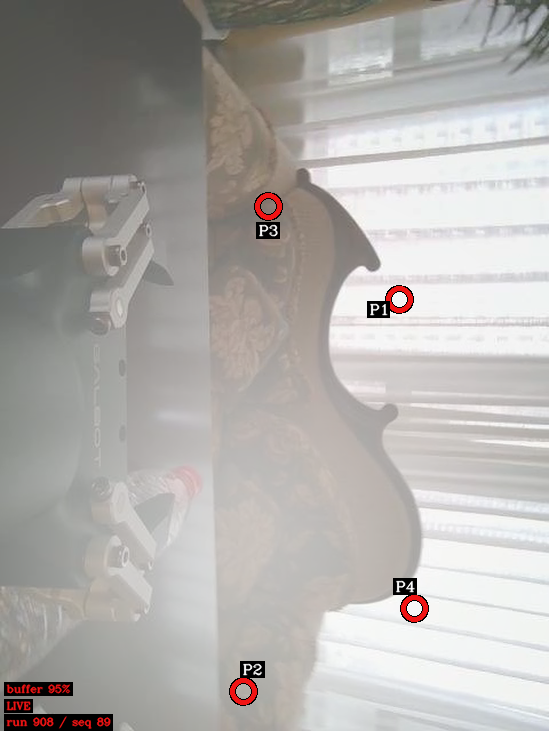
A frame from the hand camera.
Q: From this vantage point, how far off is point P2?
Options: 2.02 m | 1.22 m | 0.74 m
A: 1.22 m
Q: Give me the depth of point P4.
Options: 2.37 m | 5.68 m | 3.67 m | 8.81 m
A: 2.37 m
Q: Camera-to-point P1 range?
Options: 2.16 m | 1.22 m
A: 2.16 m
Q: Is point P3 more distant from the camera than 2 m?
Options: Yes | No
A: No
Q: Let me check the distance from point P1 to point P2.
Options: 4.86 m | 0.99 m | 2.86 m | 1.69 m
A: 1.69 m
